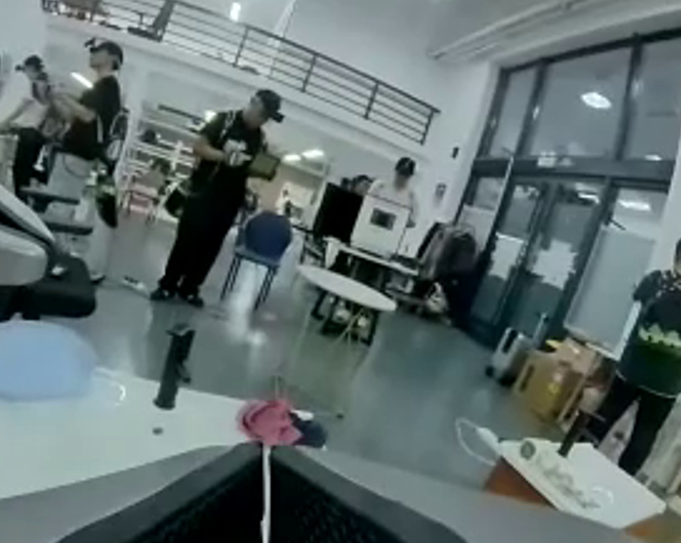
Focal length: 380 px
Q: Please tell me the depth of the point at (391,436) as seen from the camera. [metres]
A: 1.994 metres
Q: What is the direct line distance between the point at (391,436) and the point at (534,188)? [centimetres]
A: 459.2 centimetres
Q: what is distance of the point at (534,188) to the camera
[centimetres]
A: 524.7 centimetres
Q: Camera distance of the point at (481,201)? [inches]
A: 240.3 inches
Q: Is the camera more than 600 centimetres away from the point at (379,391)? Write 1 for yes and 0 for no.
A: 0
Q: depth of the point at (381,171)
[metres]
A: 7.017 metres
